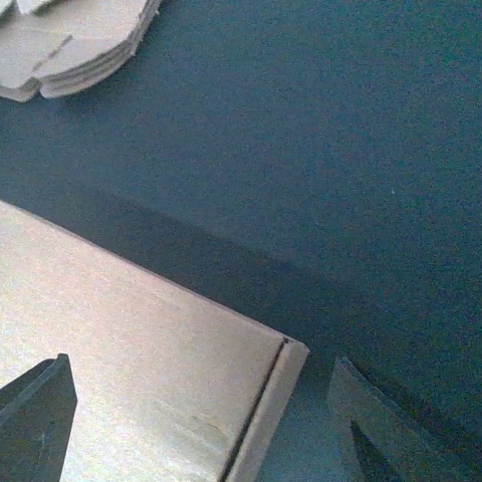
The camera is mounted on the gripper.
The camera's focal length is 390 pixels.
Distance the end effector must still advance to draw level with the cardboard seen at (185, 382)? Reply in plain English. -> The fingertips would draw level with the cardboard seen at (185, 382) after a forward move of 3.3 cm.
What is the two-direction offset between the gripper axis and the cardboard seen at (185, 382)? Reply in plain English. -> Aligning the claw with the cardboard seen at (185, 382) in the gripper's frame takes 0.5 cm left and 3.4 cm down.
